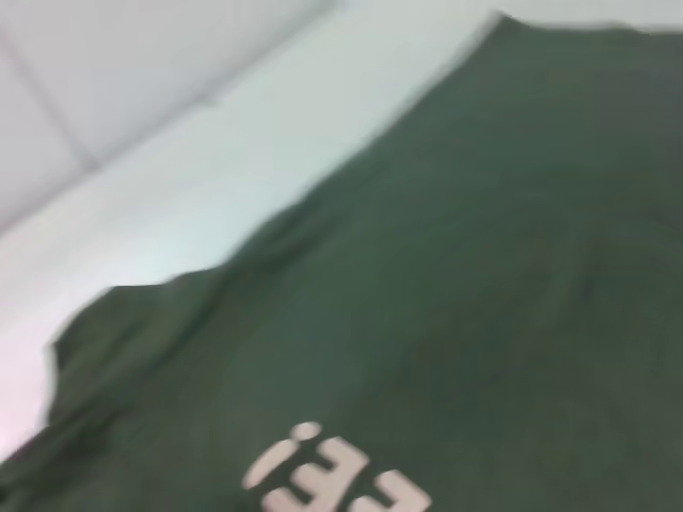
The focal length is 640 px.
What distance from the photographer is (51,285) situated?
0.59 meters

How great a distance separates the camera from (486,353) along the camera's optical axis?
38.5cm

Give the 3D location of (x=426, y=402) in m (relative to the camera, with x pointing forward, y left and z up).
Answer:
(0.373, -0.045, -0.083)

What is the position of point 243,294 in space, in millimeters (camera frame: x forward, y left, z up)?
(497, 80, -28)

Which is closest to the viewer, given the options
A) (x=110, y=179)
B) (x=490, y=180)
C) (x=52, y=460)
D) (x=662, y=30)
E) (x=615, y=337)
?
(x=615, y=337)

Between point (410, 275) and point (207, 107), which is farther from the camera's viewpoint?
point (207, 107)

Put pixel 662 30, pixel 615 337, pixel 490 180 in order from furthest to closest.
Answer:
pixel 662 30
pixel 490 180
pixel 615 337

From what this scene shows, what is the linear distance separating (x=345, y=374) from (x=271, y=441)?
0.06 meters

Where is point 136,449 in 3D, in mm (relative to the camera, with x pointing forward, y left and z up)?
(413, 134, -121)

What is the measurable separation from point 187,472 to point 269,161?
1.114 ft

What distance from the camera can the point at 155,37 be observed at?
743 millimetres

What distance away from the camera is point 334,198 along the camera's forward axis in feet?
1.83

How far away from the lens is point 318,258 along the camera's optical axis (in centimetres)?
50.2

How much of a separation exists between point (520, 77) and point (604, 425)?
382mm

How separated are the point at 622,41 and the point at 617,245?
28.0 centimetres

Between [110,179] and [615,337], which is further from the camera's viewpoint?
[110,179]

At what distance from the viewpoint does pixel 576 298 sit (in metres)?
0.40

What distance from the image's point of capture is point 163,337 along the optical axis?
489 mm

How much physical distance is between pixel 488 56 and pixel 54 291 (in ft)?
1.56

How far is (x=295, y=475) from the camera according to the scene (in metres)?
0.36

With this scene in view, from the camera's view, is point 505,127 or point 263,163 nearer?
point 505,127

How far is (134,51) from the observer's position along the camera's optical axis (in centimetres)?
73.3

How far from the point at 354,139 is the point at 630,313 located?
328 mm
